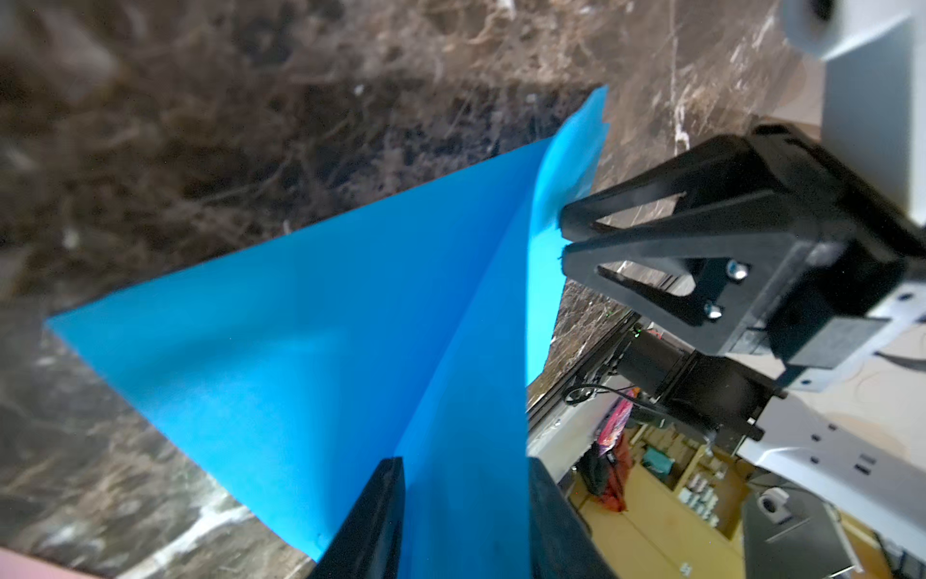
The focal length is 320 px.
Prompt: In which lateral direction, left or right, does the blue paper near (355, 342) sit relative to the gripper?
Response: left

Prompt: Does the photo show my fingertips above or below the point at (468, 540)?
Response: above

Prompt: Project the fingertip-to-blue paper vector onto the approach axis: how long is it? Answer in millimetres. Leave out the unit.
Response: 33

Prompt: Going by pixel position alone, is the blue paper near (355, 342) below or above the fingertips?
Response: above

